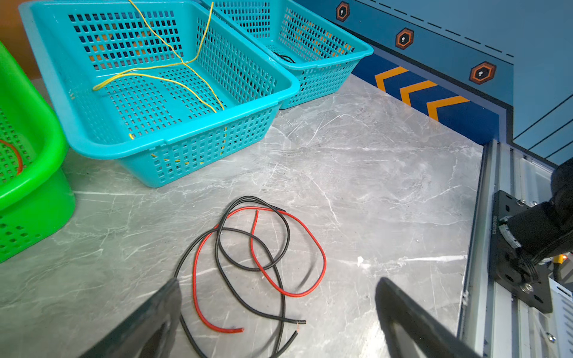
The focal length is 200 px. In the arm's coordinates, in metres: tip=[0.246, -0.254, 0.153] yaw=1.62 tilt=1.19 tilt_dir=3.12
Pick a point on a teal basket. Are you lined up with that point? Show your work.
Teal basket: at (142, 122)
Where the gripper would land if lowered vertically: (254, 326)
Gap right in the image ≈ -0.207 m
Gap up in the image ≈ 0.252 m
Image right, in the arm's axes = (cos(yaw), sin(yaw)) = (cos(1.62), sin(1.62)) = (-0.049, 0.999)
Image up, in the arm's axes = (-sin(yaw), cos(yaw)) = (-0.999, -0.049)
Move = gap right * image right + gap up * image up = -0.207 * (-0.049, 0.999) + 0.252 * (-0.999, -0.049) = (-0.242, -0.219) m
New position = tip + move = (0.246, -0.254) + (-0.242, -0.219) = (0.004, -0.473) m
Length of the move = sqrt((-0.242)^2 + (-0.219)^2) = 0.326 m
Lined up (within 0.02 m)? 0.326 >= 0.02, so no
